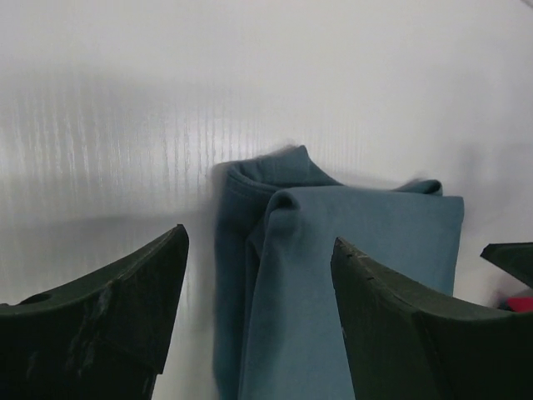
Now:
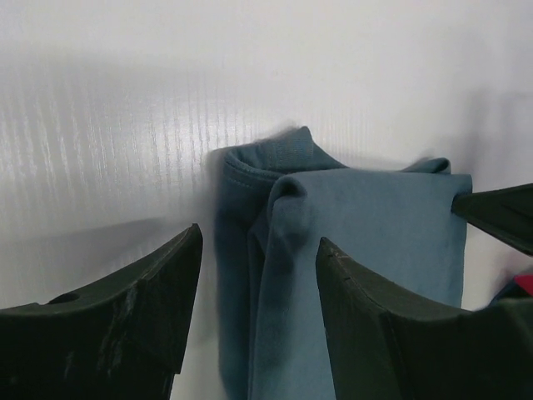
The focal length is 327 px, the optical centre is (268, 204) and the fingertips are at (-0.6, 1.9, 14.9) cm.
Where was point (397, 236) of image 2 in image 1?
[386, 251]
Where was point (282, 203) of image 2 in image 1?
[277, 215]
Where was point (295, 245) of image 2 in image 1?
[288, 253]
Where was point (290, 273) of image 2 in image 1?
[283, 278]
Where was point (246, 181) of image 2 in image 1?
[246, 193]
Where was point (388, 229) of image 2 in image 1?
[377, 244]
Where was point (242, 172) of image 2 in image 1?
[243, 185]
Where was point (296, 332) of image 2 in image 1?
[285, 332]
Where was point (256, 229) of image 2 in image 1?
[253, 237]
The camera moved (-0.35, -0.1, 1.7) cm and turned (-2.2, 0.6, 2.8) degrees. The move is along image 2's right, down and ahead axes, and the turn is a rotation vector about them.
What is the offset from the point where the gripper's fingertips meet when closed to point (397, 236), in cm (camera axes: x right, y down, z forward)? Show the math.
In image 1: (386, 251)
Lens distortion: small
Without the rotation = (386, 251) rotated by (2.2, -0.6, -2.8) degrees = (383, 232)
Parallax in x = 383 − 397 = -14 px
Pixels from centre = 383 − 268 = 115 px
Depth = (focal length × move right − pixels from centre × move ahead) ÷ parallax = (327 × (-0.35) − 115 × 1.7) ÷ (-14) = (-114.45 − 195.5) ÷ (-14) = -309.95 ÷ (-14) = 22.1 cm
Right of the camera = (x − centre x) × depth ÷ focal length = (397 − 268) × 22.1 ÷ 327 = 8.7 cm
Down from the camera = (y − centre y) × depth ÷ focal length = (236 − 204) × 22.1 ÷ 327 = 2.2 cm
From the fingertips = (right, down, depth) − fingertips = (8.7, 2.2, 22.1) − (-0.6, 1.9, 14.9) = (9.3, 0.3, 7.2) cm
Between the fingers? no
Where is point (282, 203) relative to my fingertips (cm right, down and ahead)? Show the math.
In image 1: (277, 215)
Lens distortion: small
Without the rotation = (277, 215) rotated by (2.2, -0.6, -2.8) degrees = (274, 202)
Parallax in x = 274 − 282 = -8 px, too small to triangulate
Estimated depth ≈ 15.6 cm
Right of the camera = (x − centre x) × depth ÷ focal length = (282 − 268) × 15.6 ÷ 327 = 0.7 cm
Down from the camera = (y − centre y) × depth ÷ focal length = (203 − 204) × 15.6 ÷ 327 = 0.0 cm
From the fingertips = (right, down, depth) − fingertips = (0.7, 0.0, 15.6) − (-0.6, 1.9, 14.9) = (1.3, -1.9, 0.7) cm
Between the fingers? no
